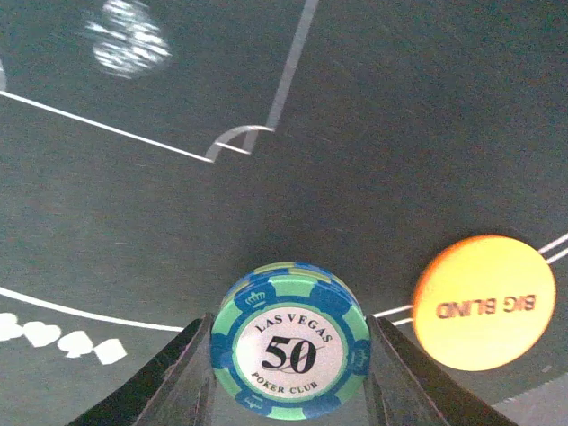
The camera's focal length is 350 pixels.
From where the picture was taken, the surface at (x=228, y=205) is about 0.105 metres away.
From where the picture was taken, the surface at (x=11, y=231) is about 0.101 metres away.
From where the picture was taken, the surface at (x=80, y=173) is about 0.099 metres away.
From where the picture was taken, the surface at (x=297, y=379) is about 0.088 metres away.
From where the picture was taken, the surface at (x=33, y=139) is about 0.096 metres away.
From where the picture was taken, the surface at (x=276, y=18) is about 0.095 metres away.
